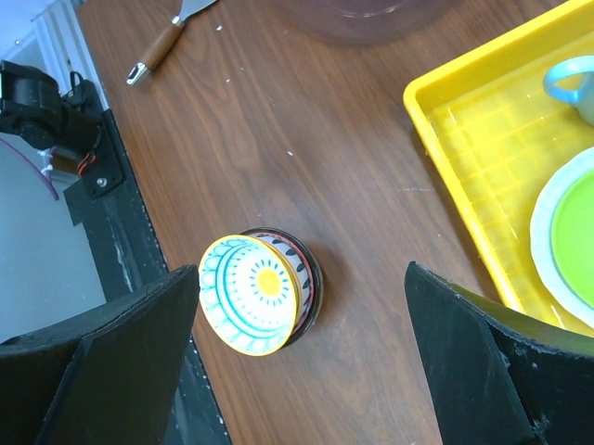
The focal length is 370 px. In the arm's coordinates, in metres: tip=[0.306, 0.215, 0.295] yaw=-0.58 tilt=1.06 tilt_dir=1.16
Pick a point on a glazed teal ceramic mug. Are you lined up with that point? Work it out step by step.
Glazed teal ceramic mug: pixel (580, 97)
Spot straight below the gripper: (377, 282)
Gap right in the picture ~ 0.200 m
Gap up in the picture ~ 0.169 m
Picture right, in the arm's axes = (cos(yaw), sin(yaw)) = (cos(-0.58), sin(-0.58)) = (0.836, -0.548)
Picture up, in the arm's axes = (-sin(yaw), cos(yaw)) = (0.548, 0.836)
Move = gap right * picture right + gap up * picture up = 0.200 * (0.836, -0.548) + 0.169 * (0.548, 0.836) = (0.260, 0.032) m
New position = tip + move = (0.306, 0.215) + (0.260, 0.032) = (0.566, 0.247) m
Distance to move = sqrt(0.260**2 + 0.032**2) = 0.262 m
Lined up (within 0.02 m)? 0.262 >= 0.02, so no
